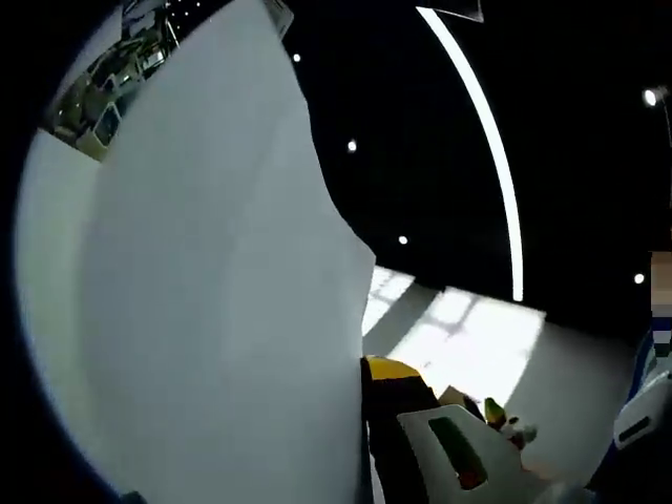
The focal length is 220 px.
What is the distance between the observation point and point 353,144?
8.742 ft

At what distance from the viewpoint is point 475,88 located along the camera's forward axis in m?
1.080

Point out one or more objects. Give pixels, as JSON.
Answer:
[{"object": "paper", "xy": [200, 284]}]

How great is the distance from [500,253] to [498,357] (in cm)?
132.3

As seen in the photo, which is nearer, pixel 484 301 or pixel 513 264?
pixel 513 264

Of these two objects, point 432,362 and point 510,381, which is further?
point 432,362

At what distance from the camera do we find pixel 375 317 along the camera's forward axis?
3.667m

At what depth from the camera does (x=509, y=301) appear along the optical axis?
249.0 cm

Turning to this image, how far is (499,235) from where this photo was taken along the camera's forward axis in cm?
232.0

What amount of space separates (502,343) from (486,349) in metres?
0.217

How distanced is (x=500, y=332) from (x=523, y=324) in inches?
13.33

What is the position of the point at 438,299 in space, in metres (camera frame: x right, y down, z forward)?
(1.306, 0.737, 3.267)

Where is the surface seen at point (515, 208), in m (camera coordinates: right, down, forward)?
(1.350, -0.376, 1.491)

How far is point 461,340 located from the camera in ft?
8.224

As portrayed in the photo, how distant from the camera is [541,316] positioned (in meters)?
2.021

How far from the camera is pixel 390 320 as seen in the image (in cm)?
344.7

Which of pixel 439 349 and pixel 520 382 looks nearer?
pixel 520 382

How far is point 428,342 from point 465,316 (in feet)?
2.095
